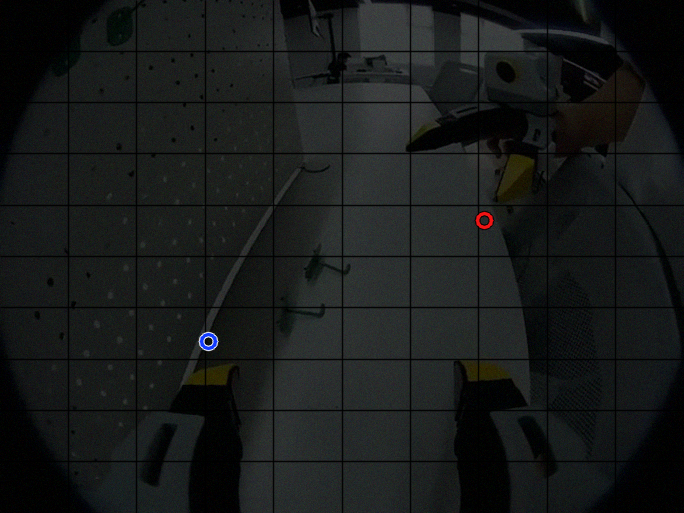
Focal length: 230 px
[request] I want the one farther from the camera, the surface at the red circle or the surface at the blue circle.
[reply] surface at the red circle
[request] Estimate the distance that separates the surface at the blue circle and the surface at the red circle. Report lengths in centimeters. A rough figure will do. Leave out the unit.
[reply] 40
